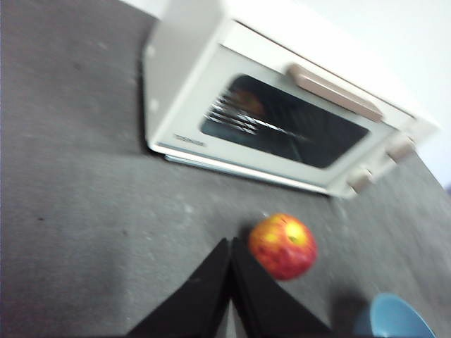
Distance from the fingertips to the apple at (282, 245): 23.6 centimetres.
